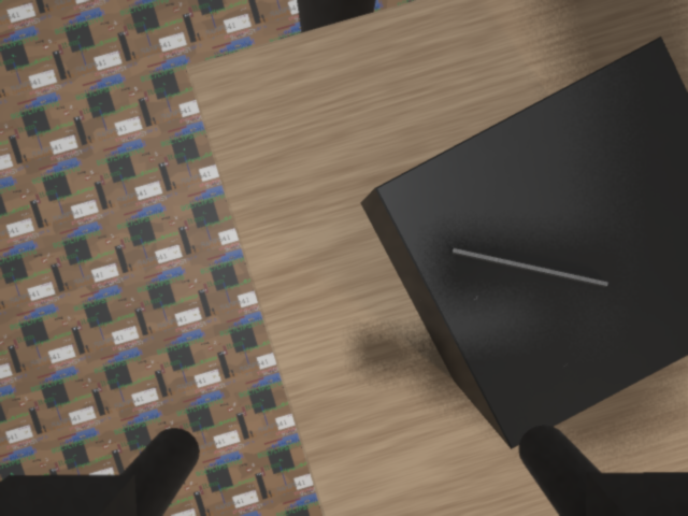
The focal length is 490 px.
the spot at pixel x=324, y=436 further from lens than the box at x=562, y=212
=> Yes
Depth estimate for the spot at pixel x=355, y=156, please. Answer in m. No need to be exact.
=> About 0.29m.
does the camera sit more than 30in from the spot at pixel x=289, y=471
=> Yes
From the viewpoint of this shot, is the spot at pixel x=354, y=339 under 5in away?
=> No
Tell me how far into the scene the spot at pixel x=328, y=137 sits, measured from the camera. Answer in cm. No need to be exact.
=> The depth is 29cm.
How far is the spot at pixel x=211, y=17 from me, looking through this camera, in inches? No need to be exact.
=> Depth: 45in.
